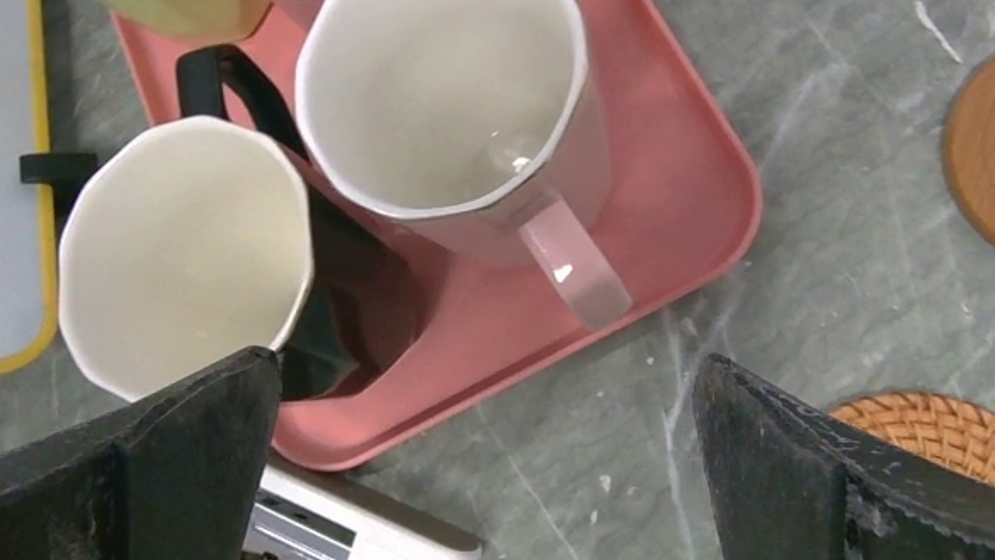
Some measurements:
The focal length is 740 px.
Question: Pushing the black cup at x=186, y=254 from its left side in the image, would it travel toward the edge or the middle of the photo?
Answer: the middle

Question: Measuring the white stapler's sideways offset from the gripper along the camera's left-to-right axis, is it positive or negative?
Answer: negative

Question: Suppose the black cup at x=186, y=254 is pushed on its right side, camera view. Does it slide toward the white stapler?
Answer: no

